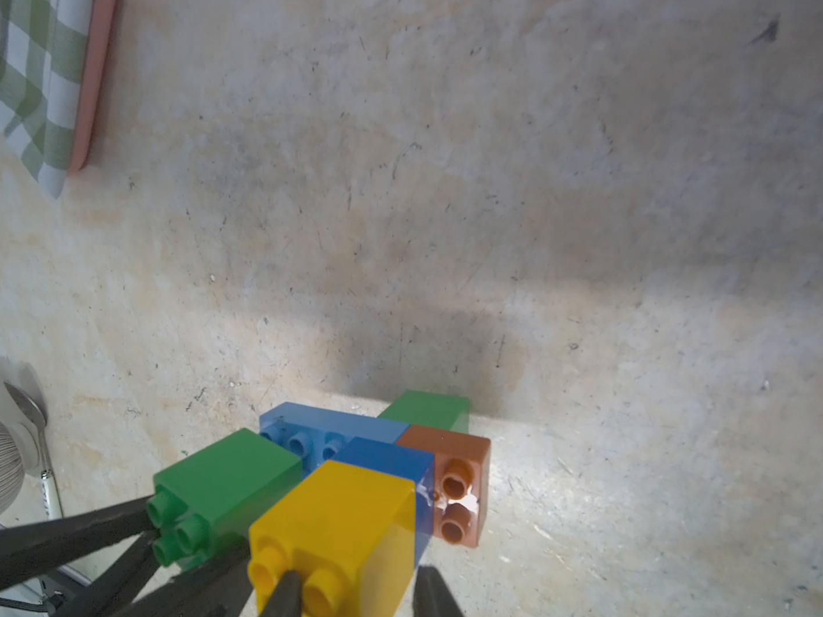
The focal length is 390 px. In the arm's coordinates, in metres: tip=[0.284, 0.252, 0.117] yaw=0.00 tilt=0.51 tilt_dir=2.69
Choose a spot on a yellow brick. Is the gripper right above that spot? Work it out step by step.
Yellow brick: at (338, 528)
Where the gripper would land: (367, 576)
Error right in the picture ≈ -0.006 m
Error up in the picture ≈ 0.013 m
Picture right, in the arm's axes = (cos(yaw), sin(yaw)) = (cos(0.00), sin(0.00)) = (1.000, 0.000)
Picture up, in the arm's axes = (-sin(yaw), cos(yaw)) = (0.000, 1.000)
Move = error right · picture right + error up · picture up = -0.006 · (1.000, 0.000) + 0.013 · (0.000, 1.000) = (-0.006, 0.013) m
New position = tip + move = (0.284, 0.252) + (-0.006, 0.013) = (0.278, 0.265) m
Distance to move = √((-0.006)² + 0.013²) = 0.014 m
Lined up (within 0.02 m)? 0.014 < 0.02, so yes
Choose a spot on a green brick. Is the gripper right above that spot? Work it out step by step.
Green brick: at (222, 485)
Where the gripper would land: (367, 576)
Error right in the picture ≈ -0.049 m
Error up in the picture ≈ 0.009 m
Picture right, in the arm's axes = (cos(yaw), sin(yaw)) = (cos(0.00), sin(0.00)) = (1.000, 0.000)
Picture up, in the arm's axes = (-sin(yaw), cos(yaw)) = (0.000, 1.000)
Move = error right · picture right + error up · picture up = -0.049 · (1.000, 0.000) + 0.009 · (0.000, 1.000) = (-0.049, 0.009) m
New position = tip + move = (0.284, 0.252) + (-0.049, 0.009) = (0.235, 0.261) m
Distance to move = √((-0.049)² + 0.009²) = 0.050 m
Lined up (within 0.02 m)? 0.050 ≥ 0.02, so no
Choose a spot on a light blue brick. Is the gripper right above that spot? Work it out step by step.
Light blue brick: at (307, 429)
Where the gripper would land: (367, 576)
Error right in the picture ≈ -0.042 m
Error up in the picture ≈ 0.013 m
Picture right, in the arm's axes = (cos(yaw), sin(yaw)) = (cos(0.00), sin(0.00)) = (1.000, 0.000)
Picture up, in the arm's axes = (-sin(yaw), cos(yaw)) = (0.000, 1.000)
Move = error right · picture right + error up · picture up = -0.042 · (1.000, 0.000) + 0.013 · (0.000, 1.000) = (-0.042, 0.013) m
New position = tip + move = (0.284, 0.252) + (-0.042, 0.013) = (0.242, 0.265) m
Distance to move = √((-0.042)² + 0.013²) = 0.044 m
Lined up (within 0.02 m)? 0.044 ≥ 0.02, so no
